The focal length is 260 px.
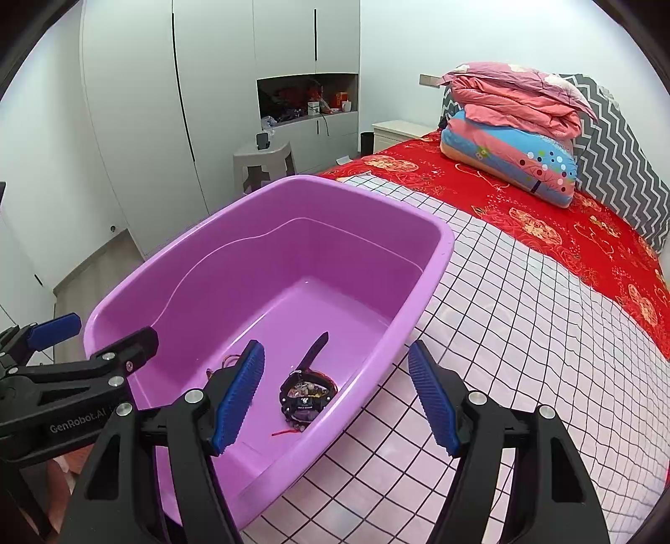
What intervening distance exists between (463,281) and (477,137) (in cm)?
73.2

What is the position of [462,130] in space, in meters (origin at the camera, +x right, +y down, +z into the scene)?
(0.506, -0.623, 0.806)

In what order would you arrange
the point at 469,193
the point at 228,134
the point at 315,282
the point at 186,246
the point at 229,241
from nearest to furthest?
the point at 186,246
the point at 229,241
the point at 315,282
the point at 469,193
the point at 228,134

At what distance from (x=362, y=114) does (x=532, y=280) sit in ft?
7.090

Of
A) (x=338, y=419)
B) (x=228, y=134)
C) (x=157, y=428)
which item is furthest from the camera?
(x=228, y=134)

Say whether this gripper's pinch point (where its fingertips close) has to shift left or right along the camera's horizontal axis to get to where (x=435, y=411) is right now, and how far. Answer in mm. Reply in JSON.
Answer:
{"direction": "right", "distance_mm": 35}

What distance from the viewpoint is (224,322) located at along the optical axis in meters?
0.346

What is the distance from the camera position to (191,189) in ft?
4.284

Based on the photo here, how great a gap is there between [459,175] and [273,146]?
0.957 meters

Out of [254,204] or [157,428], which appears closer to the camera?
[157,428]

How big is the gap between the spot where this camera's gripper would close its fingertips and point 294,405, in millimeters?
168

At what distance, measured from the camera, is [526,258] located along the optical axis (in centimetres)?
51.5

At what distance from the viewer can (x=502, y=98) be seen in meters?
0.636

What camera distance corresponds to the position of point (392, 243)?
0.315 m

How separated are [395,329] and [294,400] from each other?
160 millimetres

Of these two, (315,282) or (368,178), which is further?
(368,178)

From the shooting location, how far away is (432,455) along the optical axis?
0.841 ft

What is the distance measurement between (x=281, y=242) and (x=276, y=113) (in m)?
1.759

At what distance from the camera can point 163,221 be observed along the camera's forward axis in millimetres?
1263

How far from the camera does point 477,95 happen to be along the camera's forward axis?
0.691 metres

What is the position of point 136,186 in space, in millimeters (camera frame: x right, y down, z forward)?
(-1097, -541, 1017)

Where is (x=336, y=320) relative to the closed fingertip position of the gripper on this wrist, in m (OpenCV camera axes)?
(-0.001, 0.018, 0.267)

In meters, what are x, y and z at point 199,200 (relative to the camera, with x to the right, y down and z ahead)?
(-0.858, -0.531, 1.380)

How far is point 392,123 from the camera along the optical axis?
165.2 centimetres

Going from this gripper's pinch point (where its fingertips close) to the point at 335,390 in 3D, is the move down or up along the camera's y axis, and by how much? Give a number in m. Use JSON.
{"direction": "down", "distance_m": 0.096}

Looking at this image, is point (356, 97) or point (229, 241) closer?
point (229, 241)

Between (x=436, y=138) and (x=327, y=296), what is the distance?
1272 mm
